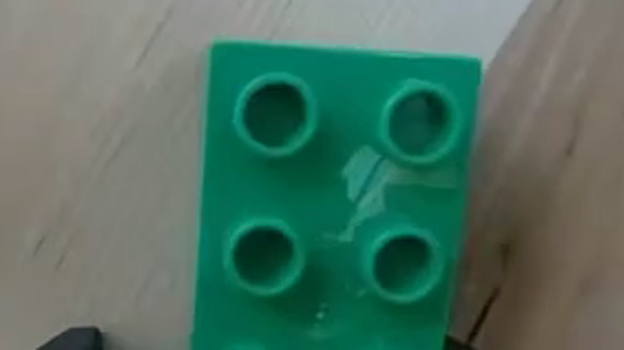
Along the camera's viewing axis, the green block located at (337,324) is 0.083 m out.
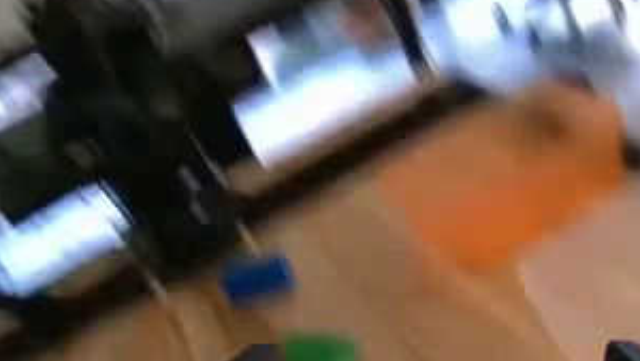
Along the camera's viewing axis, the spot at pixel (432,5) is 3.154 m out.
